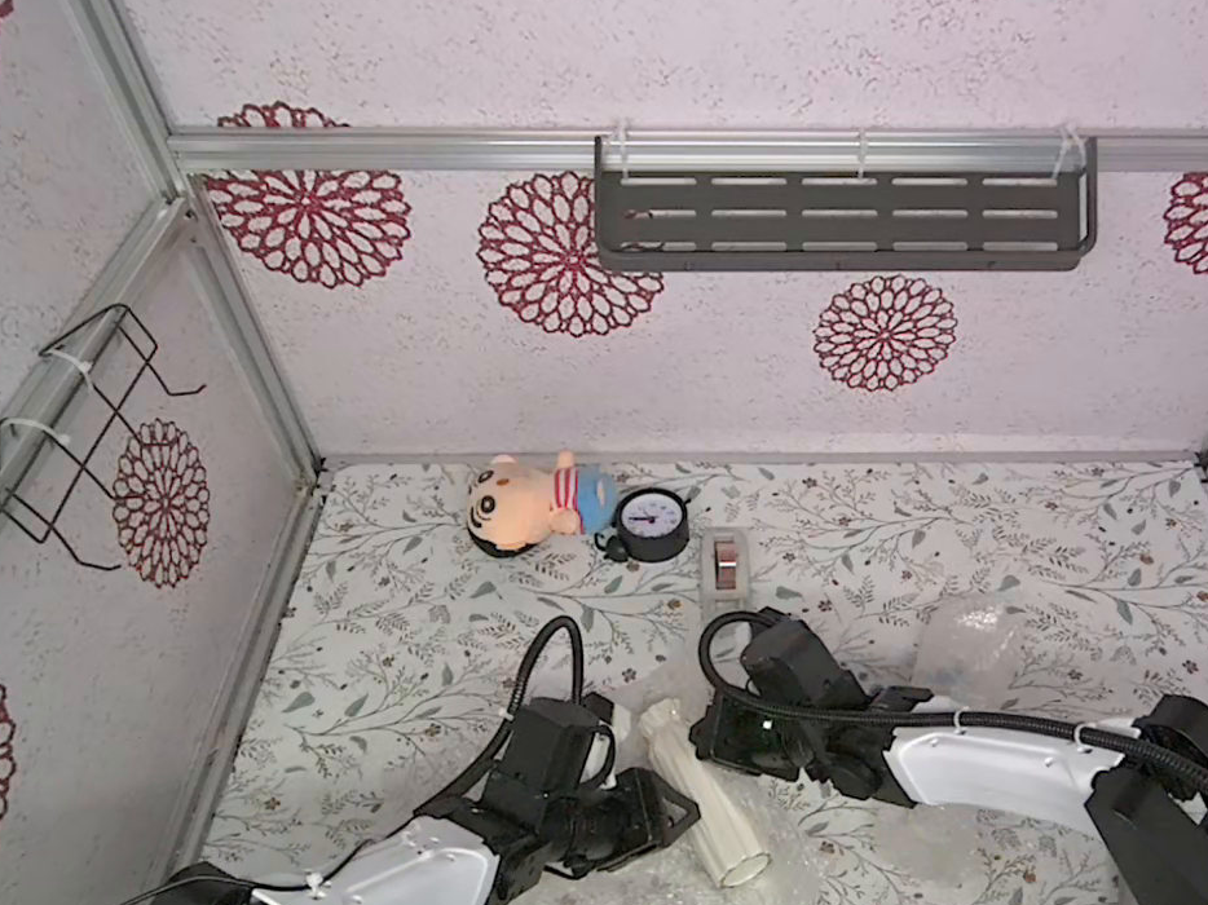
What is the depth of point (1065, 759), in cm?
55.3
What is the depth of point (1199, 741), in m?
0.522
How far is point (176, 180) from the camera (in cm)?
94.9
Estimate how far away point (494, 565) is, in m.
1.128
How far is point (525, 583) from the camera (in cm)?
112.4
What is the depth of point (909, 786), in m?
0.664
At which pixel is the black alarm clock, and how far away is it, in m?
(649, 524), 1.137 m
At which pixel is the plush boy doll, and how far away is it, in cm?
(511, 508), 108.3 cm
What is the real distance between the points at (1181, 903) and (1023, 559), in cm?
67.1
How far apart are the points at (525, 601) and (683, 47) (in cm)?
59.7
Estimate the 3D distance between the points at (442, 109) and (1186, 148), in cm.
72.3
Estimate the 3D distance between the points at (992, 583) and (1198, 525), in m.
0.282
